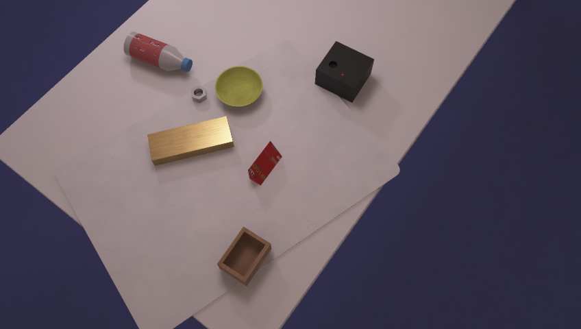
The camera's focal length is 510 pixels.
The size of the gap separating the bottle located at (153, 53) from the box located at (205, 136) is 6 inches.
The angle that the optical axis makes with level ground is 66°.
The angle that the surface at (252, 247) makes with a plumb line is 90°.
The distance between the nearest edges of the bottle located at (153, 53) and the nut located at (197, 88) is 2 inches.
